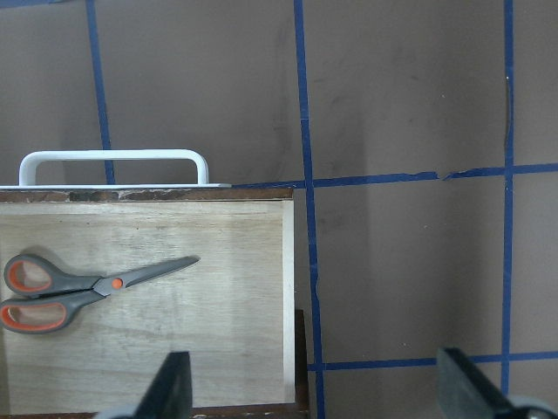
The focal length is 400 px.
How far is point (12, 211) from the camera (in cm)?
38.2
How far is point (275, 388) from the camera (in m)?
0.39
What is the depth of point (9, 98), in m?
0.49
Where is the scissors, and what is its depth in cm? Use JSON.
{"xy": [57, 294], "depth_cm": 39.0}
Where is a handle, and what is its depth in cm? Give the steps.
Location: (37, 316)
Opposite edges: (51, 297), (54, 331)
Size in pixels = √((54 − 51)² + (331 − 297)²) = 34 px
Physical size ≈ 3.4 cm
Distance from the camera = focal length × physical size ÷ size in pixels = 400 × 3.4 ÷ 34 = 40.0 cm
